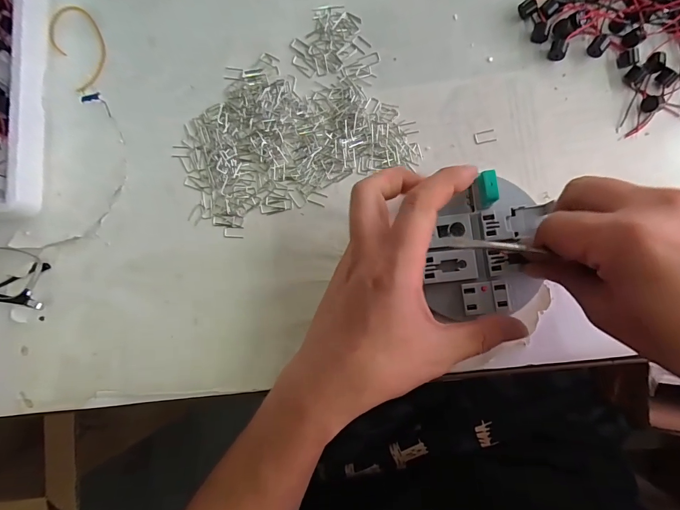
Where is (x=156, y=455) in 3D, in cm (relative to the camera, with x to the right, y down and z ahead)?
(-47.7, 52.5, 96.5)

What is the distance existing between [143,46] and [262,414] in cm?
30.2

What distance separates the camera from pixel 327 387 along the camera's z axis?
0.200m

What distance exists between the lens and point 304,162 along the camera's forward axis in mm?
283

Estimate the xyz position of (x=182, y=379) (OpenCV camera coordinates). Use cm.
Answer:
(-11.8, 9.4, 27.9)

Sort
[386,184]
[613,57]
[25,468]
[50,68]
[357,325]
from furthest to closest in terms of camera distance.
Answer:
[25,468], [50,68], [613,57], [386,184], [357,325]

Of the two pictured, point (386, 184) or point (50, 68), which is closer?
point (386, 184)

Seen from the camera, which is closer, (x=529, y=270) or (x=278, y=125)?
(x=529, y=270)

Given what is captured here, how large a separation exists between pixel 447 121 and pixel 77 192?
29.4 cm

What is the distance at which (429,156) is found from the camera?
10.89 inches

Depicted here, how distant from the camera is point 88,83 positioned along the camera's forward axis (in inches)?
12.16

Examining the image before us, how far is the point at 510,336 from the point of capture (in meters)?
0.217

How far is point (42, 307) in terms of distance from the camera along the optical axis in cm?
28.2

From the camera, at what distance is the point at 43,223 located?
30.0 cm

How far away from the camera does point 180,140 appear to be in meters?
0.298

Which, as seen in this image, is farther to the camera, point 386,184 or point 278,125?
point 278,125

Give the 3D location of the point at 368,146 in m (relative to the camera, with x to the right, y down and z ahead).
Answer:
(0.022, -0.082, 0.279)

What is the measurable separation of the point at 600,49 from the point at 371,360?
274 mm

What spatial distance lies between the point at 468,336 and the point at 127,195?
10.73 inches

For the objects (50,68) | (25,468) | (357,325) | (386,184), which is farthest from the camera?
(25,468)

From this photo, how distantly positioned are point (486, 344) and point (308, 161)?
18.1 centimetres

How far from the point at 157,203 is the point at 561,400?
41.7cm

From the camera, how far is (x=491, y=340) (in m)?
0.213
